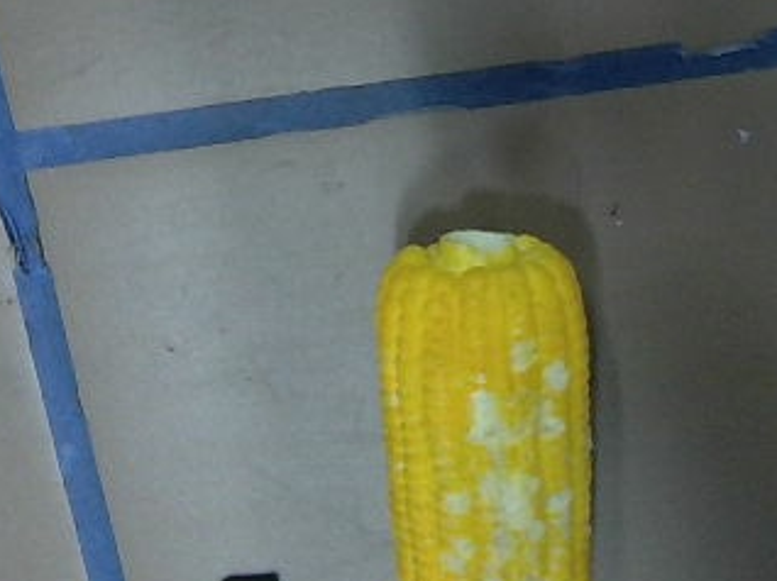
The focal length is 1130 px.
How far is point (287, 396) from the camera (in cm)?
30.7
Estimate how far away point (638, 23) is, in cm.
28.8
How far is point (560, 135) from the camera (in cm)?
29.4
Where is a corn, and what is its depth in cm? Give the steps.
Position in the image: (485, 347)
Endpoints: (391, 505), (589, 500)
Apparent size = √((589 − 391)² + (505 − 500)²) = 198 px
True size ≈ 4.8 cm
Depth = focal length × true size / apparent size = 1130 × 4.8 / 198 = 27.4 cm
